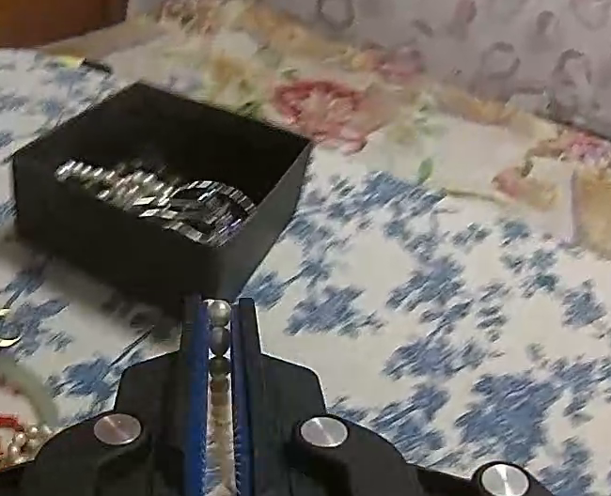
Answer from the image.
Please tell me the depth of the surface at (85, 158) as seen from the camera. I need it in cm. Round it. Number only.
33
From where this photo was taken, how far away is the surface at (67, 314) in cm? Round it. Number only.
27
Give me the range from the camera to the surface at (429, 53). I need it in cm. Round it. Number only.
206
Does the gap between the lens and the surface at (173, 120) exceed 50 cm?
No.
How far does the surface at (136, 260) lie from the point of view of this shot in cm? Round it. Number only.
27
